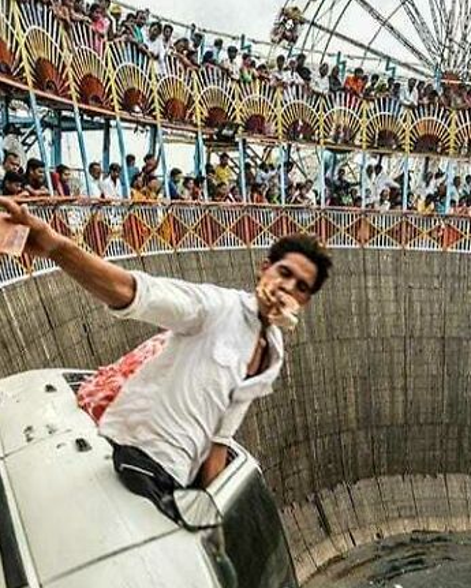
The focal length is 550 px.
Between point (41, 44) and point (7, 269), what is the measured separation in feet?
24.3

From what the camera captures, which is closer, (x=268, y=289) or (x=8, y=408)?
(x=268, y=289)

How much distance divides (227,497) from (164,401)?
1.95ft

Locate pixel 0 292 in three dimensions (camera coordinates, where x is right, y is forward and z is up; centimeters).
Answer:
(-315, 704, 2)

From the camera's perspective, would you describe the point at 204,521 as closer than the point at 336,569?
Yes

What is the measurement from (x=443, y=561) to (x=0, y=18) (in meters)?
15.3

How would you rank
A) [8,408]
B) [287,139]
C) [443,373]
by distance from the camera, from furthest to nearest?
[287,139] → [443,373] → [8,408]

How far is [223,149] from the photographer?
2009 cm

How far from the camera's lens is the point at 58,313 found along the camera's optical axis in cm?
832

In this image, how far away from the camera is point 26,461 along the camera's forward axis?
3.18 meters

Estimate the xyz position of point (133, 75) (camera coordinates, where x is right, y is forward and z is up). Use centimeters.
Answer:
(-298, 1549, 626)

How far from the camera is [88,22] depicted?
13840mm

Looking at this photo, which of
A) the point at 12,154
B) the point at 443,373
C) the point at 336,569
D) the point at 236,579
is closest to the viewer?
the point at 236,579

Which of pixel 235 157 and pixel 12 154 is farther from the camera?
pixel 235 157

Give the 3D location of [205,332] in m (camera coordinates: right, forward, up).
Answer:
(-0.15, 2.57, -0.18)

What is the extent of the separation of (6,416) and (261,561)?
2.09 metres

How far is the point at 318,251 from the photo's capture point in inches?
110

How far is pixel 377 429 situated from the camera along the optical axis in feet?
49.7

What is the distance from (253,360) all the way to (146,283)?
738mm

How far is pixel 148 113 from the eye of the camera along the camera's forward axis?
1644 centimetres

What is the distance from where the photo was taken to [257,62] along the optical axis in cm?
2425

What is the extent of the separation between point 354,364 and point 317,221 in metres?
3.97

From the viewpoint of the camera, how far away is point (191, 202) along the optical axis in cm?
1222
